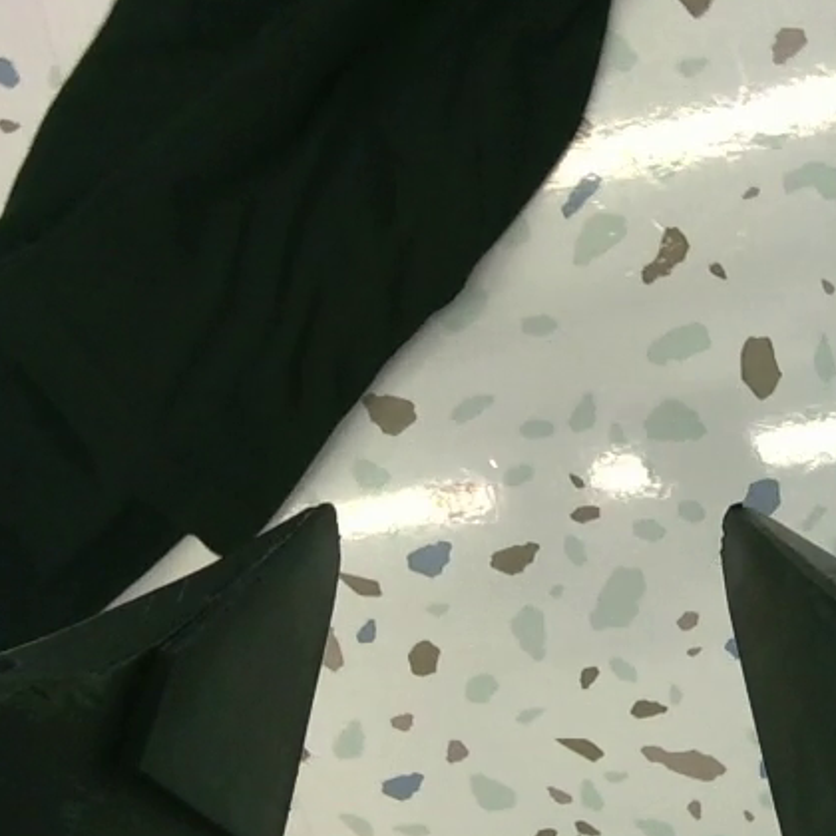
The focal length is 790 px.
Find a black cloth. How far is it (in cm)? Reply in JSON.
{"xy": [295, 132], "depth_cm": 23.6}
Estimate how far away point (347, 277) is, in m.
0.250
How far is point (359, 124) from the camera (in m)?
0.239
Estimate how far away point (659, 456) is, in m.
0.268
